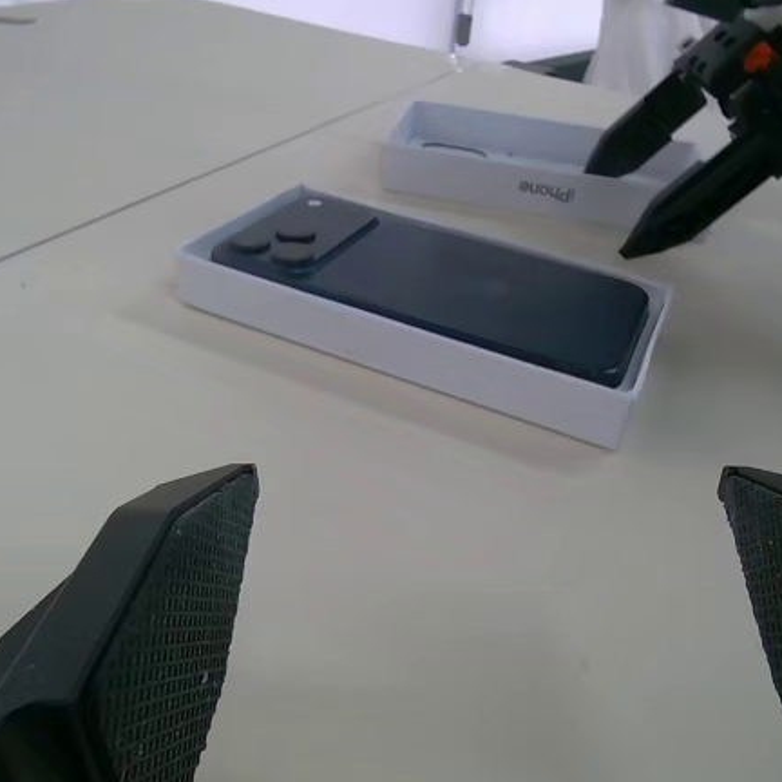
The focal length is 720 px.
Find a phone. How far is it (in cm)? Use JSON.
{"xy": [556, 315], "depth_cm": 25.6}
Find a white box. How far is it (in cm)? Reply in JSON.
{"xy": [572, 406], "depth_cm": 22.6}
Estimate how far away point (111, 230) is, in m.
0.319
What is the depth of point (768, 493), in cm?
8.9
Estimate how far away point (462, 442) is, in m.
0.223
